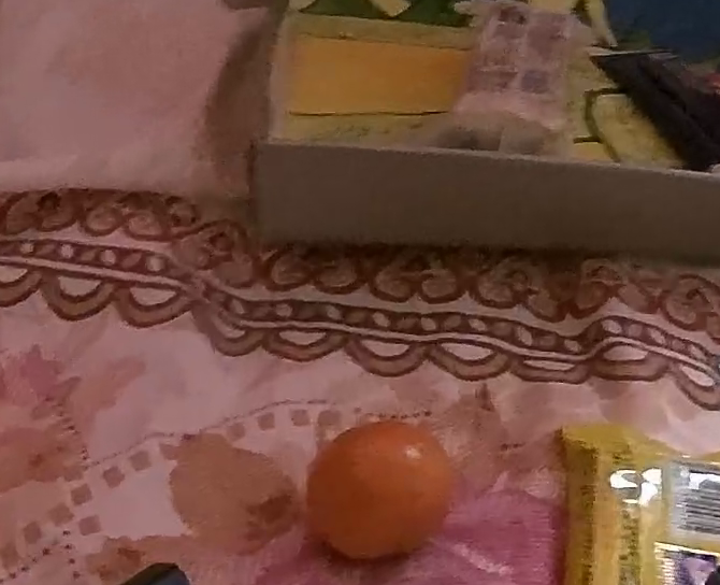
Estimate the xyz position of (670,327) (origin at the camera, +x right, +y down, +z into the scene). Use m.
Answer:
(0.095, 0.010, 0.233)

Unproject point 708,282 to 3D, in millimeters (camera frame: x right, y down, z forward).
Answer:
(115, -5, 248)

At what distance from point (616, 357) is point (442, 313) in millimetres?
54

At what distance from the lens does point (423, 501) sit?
17.1cm

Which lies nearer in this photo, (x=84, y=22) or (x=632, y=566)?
(x=632, y=566)

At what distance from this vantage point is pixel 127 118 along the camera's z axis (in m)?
0.276

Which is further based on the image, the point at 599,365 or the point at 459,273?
the point at 459,273

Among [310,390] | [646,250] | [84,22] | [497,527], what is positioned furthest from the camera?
[84,22]

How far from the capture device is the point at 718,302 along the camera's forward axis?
0.242 m

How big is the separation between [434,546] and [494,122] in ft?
0.458

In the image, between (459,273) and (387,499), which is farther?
(459,273)

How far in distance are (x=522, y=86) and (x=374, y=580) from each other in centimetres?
17.5

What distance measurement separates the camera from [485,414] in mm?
211

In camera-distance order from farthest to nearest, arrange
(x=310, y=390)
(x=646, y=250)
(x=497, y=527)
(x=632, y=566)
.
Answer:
(x=646, y=250) → (x=310, y=390) → (x=497, y=527) → (x=632, y=566)

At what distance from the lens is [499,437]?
8.04 inches

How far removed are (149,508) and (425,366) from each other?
0.284 ft

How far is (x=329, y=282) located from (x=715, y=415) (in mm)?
123

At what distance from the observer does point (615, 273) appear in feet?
0.804

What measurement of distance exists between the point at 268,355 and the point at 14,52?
0.604ft

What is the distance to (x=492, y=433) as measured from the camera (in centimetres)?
20.5

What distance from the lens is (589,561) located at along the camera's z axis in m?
0.165

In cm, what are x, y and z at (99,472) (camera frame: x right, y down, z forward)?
(-6.7, 4.4, 19.0)

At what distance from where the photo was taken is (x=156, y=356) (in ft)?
0.724
